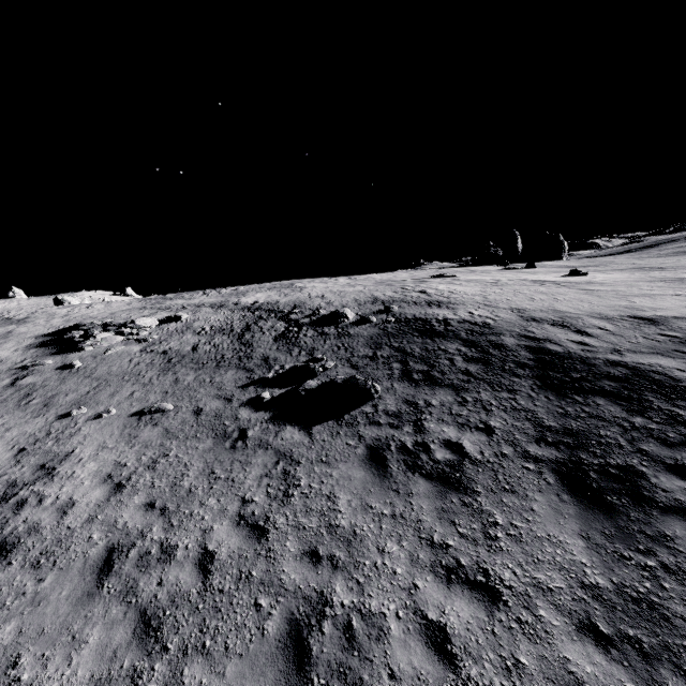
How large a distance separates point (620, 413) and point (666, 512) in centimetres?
326

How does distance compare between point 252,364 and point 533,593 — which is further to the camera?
point 252,364

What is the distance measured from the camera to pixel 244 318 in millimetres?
21266

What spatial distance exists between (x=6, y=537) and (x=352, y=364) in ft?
34.0

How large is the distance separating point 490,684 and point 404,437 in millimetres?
5077

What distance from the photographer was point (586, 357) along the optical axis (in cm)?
1166

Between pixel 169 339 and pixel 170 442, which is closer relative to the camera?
pixel 170 442

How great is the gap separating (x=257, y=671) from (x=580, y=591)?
4.66 meters

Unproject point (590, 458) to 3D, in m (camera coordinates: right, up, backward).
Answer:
(5.32, -2.48, -7.38)

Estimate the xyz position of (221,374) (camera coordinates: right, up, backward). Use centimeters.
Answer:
(-496, -129, -1399)

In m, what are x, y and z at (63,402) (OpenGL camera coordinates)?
(-10.32, -2.20, -12.68)

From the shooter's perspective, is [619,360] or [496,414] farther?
[619,360]

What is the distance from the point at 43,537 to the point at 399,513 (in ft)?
24.3

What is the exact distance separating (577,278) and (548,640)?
34.0 meters

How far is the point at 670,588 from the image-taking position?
15.7ft

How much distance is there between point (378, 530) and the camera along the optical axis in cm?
643

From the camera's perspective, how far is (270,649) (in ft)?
15.8

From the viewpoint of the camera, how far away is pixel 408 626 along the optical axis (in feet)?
15.8

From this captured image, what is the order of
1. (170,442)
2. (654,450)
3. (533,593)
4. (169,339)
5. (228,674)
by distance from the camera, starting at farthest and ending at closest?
(169,339)
(170,442)
(654,450)
(533,593)
(228,674)

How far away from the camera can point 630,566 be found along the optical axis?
518cm

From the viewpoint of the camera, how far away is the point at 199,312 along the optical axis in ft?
76.4

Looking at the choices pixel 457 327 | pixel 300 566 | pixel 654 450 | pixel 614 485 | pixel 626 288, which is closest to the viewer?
pixel 300 566

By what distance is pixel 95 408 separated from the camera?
1210cm
